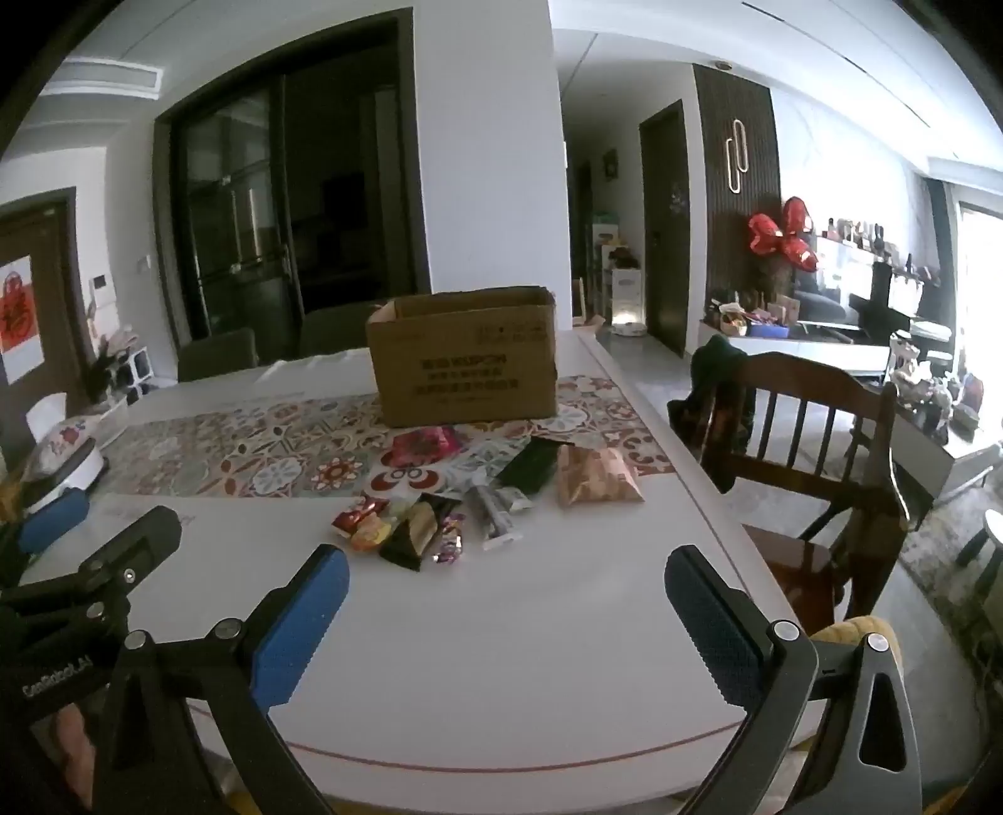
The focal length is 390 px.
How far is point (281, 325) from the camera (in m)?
1.670
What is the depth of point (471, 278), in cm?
152.0
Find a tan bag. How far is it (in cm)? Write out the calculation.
Location: (595, 483)
Edge pixels: (555, 476), (632, 471)
Size in the image = √((632 - 555)² + (476 - 471)²) = 77 px
Actual size ≈ 7.2 cm
Distance = focal length · actual size / size in the image = 390 · 7.2 / 77 = 36.5 cm
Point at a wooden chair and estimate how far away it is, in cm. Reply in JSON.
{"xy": [799, 379], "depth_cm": 47.8}
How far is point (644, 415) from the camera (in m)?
0.492
